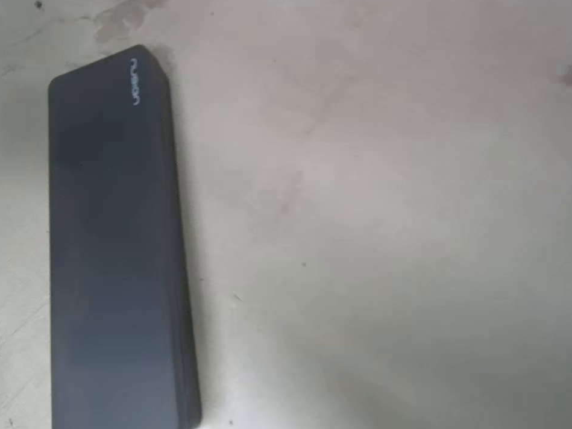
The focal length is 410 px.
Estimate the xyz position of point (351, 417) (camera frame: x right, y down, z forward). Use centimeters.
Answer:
(2.8, 8.5, 18.1)

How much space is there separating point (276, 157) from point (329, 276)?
2.62 inches

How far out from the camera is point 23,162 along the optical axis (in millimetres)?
255

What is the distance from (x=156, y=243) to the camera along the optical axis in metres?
0.197

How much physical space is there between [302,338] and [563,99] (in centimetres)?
15.5

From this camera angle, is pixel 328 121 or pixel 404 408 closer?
pixel 404 408

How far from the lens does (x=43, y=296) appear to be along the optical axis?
225mm

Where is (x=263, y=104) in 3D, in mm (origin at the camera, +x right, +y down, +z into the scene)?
(-15, -57, 234)

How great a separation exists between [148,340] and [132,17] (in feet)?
0.665

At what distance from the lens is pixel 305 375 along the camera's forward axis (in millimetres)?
189

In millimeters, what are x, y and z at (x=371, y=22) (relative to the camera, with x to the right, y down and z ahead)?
(44, -95, 237)

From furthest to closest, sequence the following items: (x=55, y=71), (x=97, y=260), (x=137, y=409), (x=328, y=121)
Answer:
(x=55, y=71) → (x=328, y=121) → (x=97, y=260) → (x=137, y=409)

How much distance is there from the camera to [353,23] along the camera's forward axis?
23.9cm

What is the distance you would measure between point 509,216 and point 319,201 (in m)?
0.083

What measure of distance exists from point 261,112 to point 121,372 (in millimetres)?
148

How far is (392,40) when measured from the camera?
0.759ft

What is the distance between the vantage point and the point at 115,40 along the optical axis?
0.269 metres

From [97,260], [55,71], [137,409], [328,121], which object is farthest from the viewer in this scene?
[55,71]

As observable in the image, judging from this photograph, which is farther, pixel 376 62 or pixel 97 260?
pixel 376 62

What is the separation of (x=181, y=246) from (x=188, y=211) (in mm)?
22

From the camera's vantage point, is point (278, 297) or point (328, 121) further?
point (328, 121)

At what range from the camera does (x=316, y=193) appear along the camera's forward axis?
0.703 ft

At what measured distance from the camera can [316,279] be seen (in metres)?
0.201
